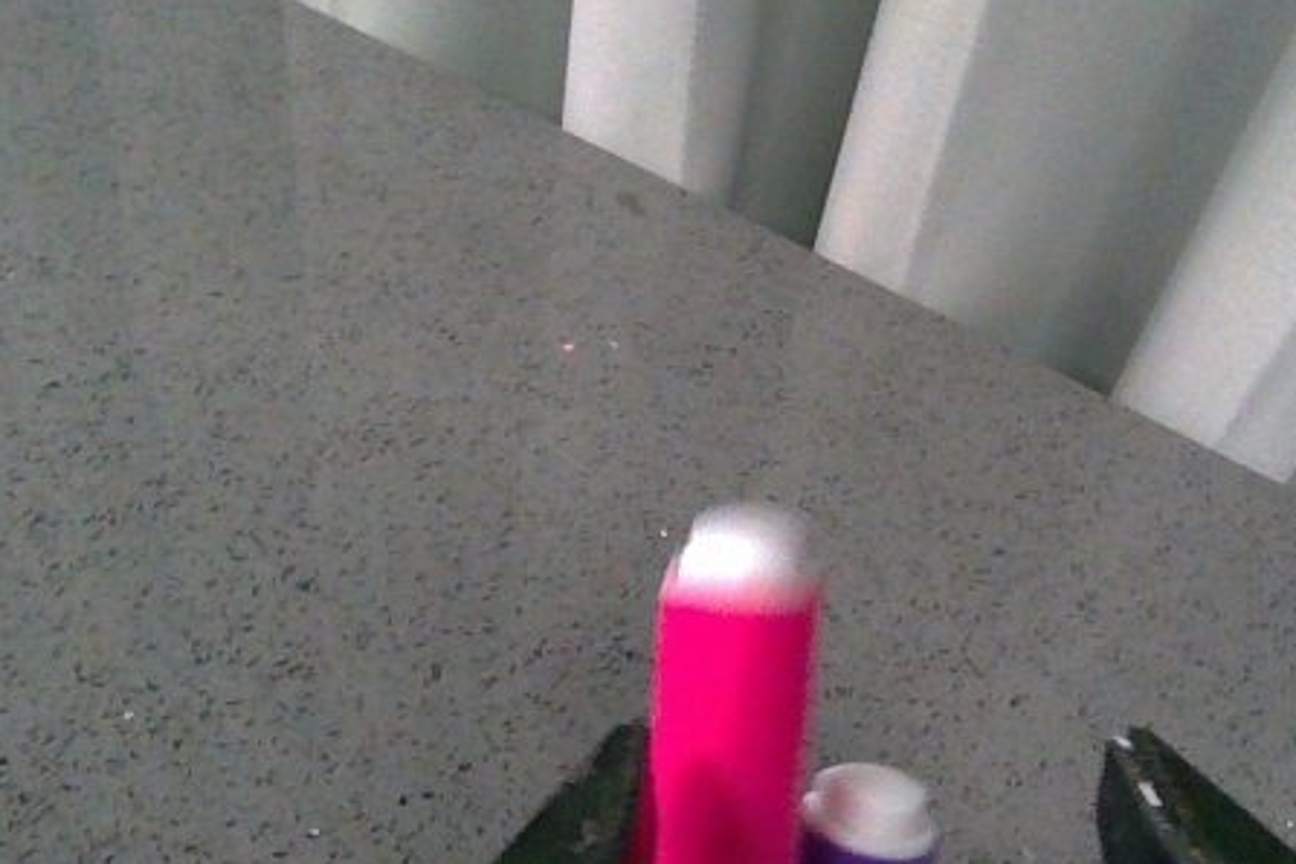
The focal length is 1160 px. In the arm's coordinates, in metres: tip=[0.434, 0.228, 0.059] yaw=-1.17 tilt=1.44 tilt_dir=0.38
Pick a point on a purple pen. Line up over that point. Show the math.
Purple pen: at (865, 862)
Where the gripper would land: (831, 819)
Gap right in the image ≈ 0.003 m
Gap up in the image ≈ -0.003 m
Image right, in the arm's axes = (cos(yaw), sin(yaw)) = (cos(-1.17), sin(-1.17)) = (0.390, -0.921)
Image up, in the arm's axes = (-sin(yaw), cos(yaw)) = (0.921, 0.390)
Move = gap right × image right + gap up × image up = 0.003 × (0.390, -0.921) + (-0.003) × (0.921, 0.390) = (-0.002, -0.004) m
New position = tip + move = (0.434, 0.228) + (-0.002, -0.004) = (0.432, 0.224) m
Distance to move = √((-0.002)² + (-0.004)²) = 0.004 m
Lined up to begin with (within 0.02 m)? 0.004 < 0.02, so yes
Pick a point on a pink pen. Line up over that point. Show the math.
Pink pen: at (737, 613)
Where the gripper would land: (831, 819)
Gap right in the image ≈ -0.013 m
Gap up in the image ≈ 0.003 m
Image right, in the arm's axes = (cos(yaw), sin(yaw)) = (cos(-1.17), sin(-1.17)) = (0.390, -0.921)
Image up, in the arm's axes = (-sin(yaw), cos(yaw)) = (0.921, 0.390)
Move = gap right × image right + gap up × image up = -0.013 × (0.390, -0.921) + 0.003 × (0.921, 0.390) = (-0.002, 0.013) m
New position = tip + move = (0.434, 0.228) + (-0.002, 0.013) = (0.432, 0.241) m
Distance to move = √((-0.002)² + 0.013²) = 0.013 m
Lined up to begin with (within 0.02 m)? 0.013 < 0.02, so yes
